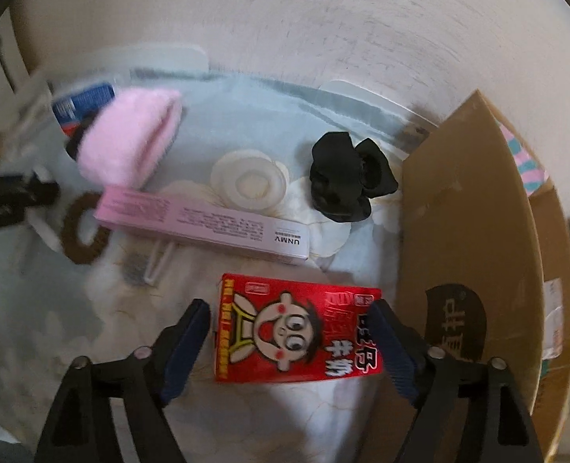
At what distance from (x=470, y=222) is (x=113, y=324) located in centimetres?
22.7

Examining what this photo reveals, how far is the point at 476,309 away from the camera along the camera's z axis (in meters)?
0.089

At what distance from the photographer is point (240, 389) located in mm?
121

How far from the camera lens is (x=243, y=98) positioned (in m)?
0.196

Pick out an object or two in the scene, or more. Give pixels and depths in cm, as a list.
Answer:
- open cardboard box (469, 253): 10.6 cm
- black scrunchie (347, 175): 14.1 cm
- red snack box (295, 332): 10.6 cm
- white round lid (248, 179): 17.0 cm
- pink slim box (204, 222): 13.7 cm

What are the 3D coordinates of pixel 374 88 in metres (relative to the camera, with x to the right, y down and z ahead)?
(0.077, -0.125, 0.172)

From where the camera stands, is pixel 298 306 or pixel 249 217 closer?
pixel 298 306

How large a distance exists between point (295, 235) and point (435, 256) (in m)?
0.094

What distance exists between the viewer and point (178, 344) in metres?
0.073

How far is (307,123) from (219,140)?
0.260 feet

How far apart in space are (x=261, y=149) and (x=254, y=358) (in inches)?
5.82

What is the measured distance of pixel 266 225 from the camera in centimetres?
14.8

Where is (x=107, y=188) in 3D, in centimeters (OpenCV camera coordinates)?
(-11.2, -2.8, 12.1)

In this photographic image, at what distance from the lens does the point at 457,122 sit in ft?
0.449

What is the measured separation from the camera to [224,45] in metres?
0.156

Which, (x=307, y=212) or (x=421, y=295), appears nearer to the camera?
(x=421, y=295)

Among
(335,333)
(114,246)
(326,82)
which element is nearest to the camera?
(335,333)

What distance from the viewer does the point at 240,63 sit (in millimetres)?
173
